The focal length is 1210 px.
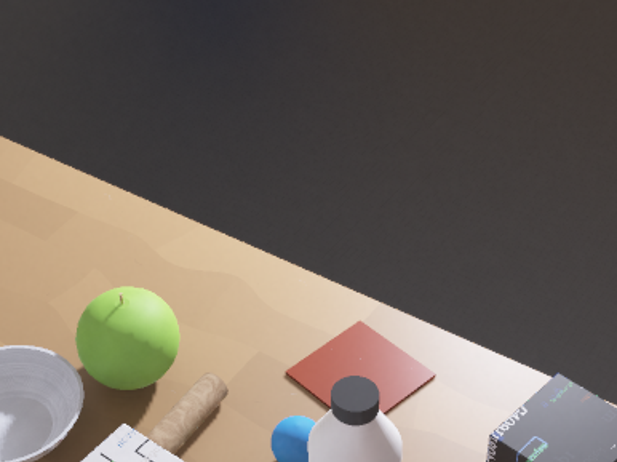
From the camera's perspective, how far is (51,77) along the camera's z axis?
2.815 metres

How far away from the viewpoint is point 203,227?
1.127m

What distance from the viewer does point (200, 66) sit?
9.302 feet

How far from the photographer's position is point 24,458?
87.6 centimetres

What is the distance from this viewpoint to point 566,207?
240.8cm

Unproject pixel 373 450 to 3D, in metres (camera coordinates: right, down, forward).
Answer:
(0.040, 0.137, 0.764)

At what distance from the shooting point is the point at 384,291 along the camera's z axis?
2.231 metres

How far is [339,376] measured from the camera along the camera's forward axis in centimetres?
97.7

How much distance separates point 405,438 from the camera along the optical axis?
3.055 ft

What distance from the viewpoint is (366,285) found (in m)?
2.245

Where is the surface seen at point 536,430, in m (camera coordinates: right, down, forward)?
(0.141, 0.124, 0.769)
